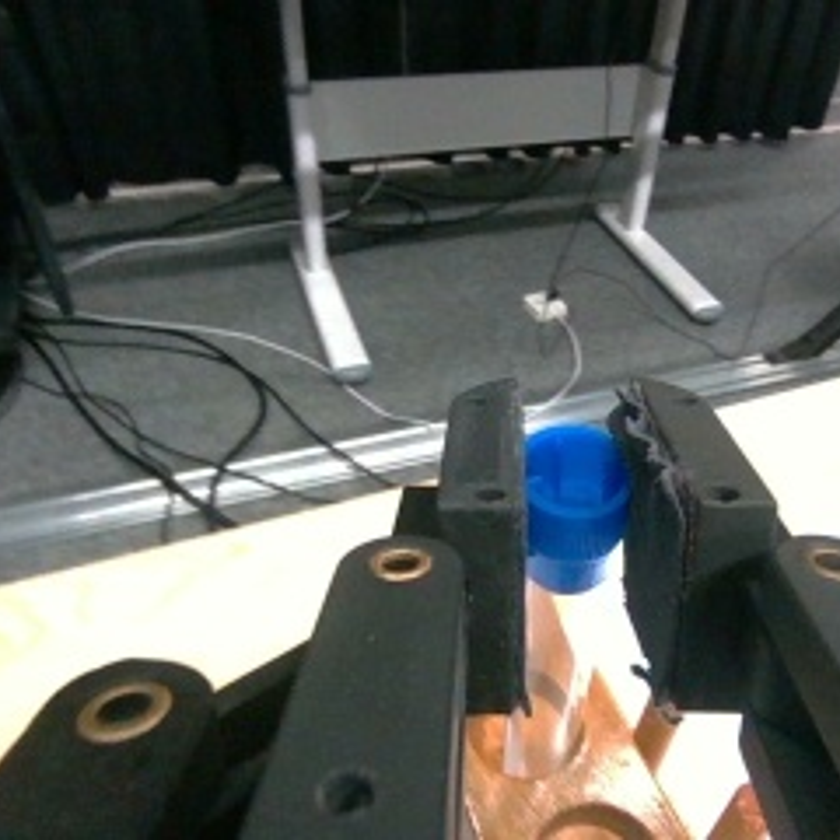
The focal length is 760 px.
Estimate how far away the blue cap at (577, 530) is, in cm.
10.0
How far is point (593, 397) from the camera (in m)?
1.344
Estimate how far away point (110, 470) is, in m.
1.154
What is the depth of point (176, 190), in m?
1.855
